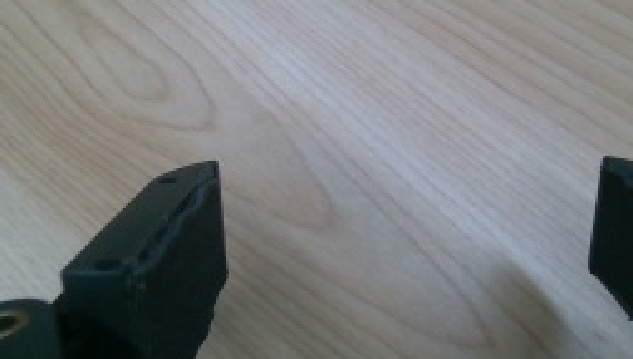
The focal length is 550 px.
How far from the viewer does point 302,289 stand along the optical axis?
0.11m

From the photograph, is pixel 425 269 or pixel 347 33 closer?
pixel 425 269

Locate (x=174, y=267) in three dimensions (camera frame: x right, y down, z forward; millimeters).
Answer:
(-18, 11, 72)

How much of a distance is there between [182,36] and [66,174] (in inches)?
1.70

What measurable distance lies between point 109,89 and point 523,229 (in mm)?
100

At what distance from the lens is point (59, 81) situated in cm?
13.1

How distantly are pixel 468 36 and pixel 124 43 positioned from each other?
0.286ft

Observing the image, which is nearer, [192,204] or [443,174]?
[192,204]

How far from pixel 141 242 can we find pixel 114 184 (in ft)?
0.19

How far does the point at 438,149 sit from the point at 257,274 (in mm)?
49

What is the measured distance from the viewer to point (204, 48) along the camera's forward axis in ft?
0.45

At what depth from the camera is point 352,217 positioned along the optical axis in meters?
0.12

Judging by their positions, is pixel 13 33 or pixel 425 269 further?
pixel 13 33

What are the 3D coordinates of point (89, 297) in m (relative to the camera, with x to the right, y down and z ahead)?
(-0.025, 0.013, 0.063)

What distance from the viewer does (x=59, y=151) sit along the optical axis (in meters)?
0.12

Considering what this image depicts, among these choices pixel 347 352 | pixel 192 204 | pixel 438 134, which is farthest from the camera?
pixel 438 134

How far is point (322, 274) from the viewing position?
0.367 ft

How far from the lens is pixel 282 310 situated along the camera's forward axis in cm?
10.9

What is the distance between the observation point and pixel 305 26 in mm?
140

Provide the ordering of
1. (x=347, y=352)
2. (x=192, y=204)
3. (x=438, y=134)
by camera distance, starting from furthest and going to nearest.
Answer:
(x=438, y=134) > (x=347, y=352) > (x=192, y=204)

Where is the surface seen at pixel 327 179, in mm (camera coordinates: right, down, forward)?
(3, 0, 121)

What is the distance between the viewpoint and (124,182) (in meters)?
0.12

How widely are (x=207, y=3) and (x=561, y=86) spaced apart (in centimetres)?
9.4
